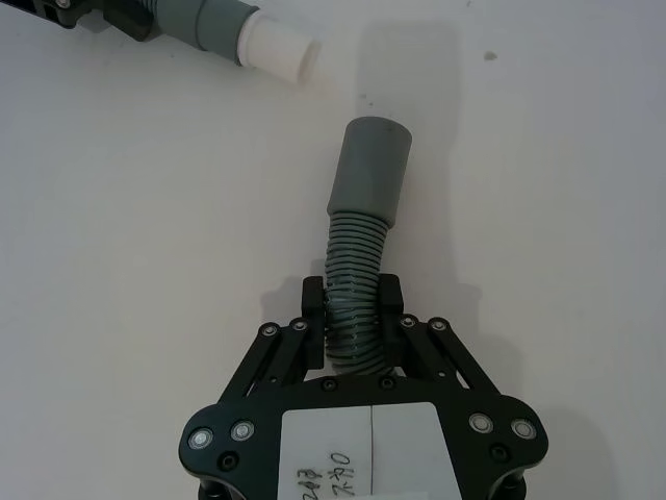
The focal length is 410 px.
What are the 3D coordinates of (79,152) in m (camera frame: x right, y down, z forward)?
(-0.124, -0.048, 0.200)

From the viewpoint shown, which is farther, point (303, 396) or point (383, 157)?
point (383, 157)

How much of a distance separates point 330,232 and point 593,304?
120 mm

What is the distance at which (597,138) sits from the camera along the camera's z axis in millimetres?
193

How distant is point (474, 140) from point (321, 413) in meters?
0.146

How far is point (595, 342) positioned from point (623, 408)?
28 millimetres

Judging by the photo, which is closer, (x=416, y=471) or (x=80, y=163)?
(x=416, y=471)

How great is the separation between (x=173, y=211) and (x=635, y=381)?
0.215m

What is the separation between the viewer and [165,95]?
0.659ft

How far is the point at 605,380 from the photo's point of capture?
169 mm

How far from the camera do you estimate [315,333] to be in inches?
6.17

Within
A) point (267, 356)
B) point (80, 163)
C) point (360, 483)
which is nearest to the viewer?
point (360, 483)

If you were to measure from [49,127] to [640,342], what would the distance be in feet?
0.956

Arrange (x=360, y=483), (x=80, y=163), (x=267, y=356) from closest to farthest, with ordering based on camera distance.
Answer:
(x=360, y=483) < (x=267, y=356) < (x=80, y=163)

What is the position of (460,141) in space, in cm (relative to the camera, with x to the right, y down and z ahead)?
(6.1, -5.2, 19.4)

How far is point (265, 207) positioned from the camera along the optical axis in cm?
19.0

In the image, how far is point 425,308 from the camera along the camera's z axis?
18.2 cm

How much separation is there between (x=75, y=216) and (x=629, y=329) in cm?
25.8

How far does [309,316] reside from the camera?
163 millimetres

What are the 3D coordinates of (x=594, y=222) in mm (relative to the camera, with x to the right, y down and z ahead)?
(122, -13, 188)

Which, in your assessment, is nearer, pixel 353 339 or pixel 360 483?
pixel 360 483

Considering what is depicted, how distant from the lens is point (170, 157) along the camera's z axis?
0.644 ft

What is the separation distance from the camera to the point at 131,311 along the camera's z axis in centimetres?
19.3
